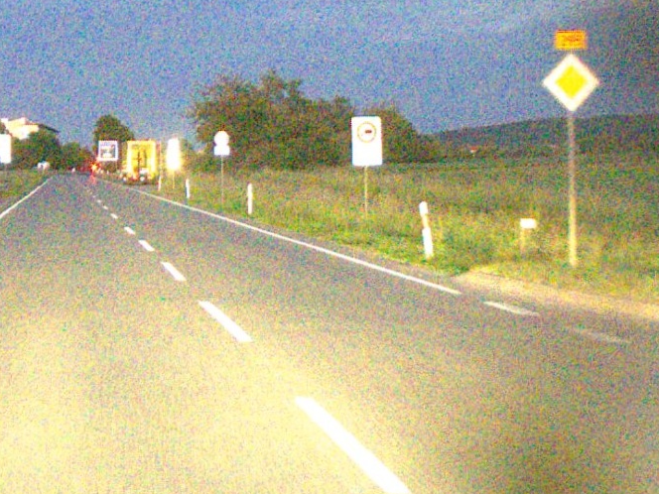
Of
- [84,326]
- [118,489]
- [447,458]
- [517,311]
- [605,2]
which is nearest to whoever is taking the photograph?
[118,489]

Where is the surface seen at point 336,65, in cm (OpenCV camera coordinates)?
(20, -480, 4474)

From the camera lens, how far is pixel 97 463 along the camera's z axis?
26.4 ft

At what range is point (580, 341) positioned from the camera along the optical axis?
1495 centimetres

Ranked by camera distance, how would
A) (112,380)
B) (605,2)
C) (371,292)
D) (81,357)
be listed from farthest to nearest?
(605,2) → (371,292) → (81,357) → (112,380)

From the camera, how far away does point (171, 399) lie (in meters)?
10.4

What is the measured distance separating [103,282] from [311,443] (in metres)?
11.9

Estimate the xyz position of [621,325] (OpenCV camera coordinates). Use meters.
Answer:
(2.87, 0.73, 16.47)

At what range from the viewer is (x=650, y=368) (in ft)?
42.5

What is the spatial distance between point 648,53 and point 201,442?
15.2 meters

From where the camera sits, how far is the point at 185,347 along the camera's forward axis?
43.4ft

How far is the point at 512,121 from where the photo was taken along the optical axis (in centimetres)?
2259

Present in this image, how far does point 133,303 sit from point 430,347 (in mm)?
4541

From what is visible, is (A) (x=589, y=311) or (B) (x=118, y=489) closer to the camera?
(B) (x=118, y=489)

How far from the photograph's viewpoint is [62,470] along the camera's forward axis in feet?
25.9

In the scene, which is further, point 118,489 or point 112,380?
point 112,380

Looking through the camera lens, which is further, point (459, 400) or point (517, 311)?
point (517, 311)

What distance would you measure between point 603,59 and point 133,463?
51.6 feet

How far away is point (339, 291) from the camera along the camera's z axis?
20.2 metres

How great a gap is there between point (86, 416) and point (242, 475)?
190cm

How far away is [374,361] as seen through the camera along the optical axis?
42.0ft

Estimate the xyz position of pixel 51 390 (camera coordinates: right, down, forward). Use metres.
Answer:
(-1.84, 0.91, 10.55)

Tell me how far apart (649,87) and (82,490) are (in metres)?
16.5
